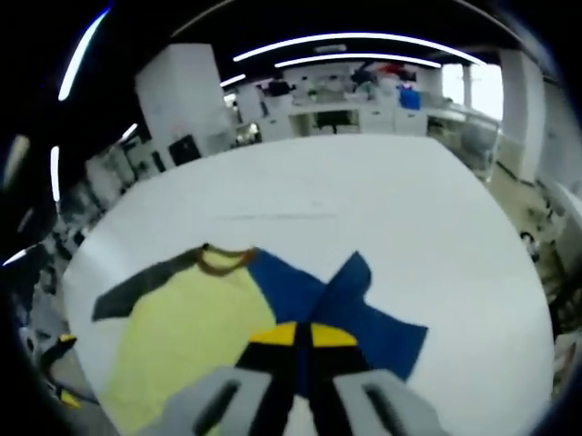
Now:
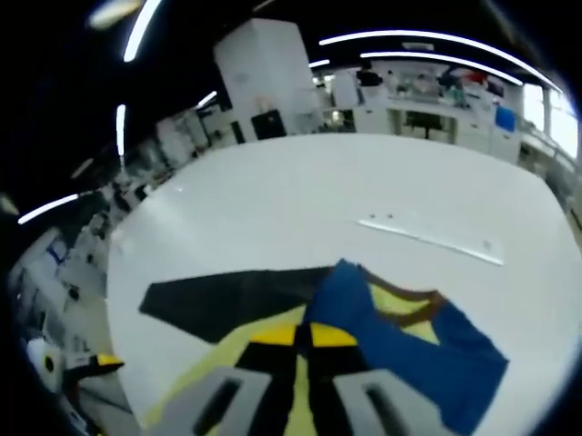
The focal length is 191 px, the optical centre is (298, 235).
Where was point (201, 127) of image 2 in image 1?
[126, 161]
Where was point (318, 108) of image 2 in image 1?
[229, 127]
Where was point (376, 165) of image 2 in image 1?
[245, 171]
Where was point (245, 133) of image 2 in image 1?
[164, 161]
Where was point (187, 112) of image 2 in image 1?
[112, 147]
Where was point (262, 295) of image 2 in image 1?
[155, 276]
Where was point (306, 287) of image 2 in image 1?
[177, 264]
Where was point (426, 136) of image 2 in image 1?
[334, 132]
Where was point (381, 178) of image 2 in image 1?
[244, 180]
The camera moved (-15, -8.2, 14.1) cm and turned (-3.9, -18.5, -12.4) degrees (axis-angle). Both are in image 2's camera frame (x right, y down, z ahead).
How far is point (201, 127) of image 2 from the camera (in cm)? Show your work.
Match in image 1: (126, 161)
Lens distortion: too large to triangulate
Estimated depth ≈ 453.3 cm
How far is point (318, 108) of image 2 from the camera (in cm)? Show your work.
Match in image 1: (229, 127)
Lens distortion: too large to triangulate
Estimated depth ≈ 198.6 cm
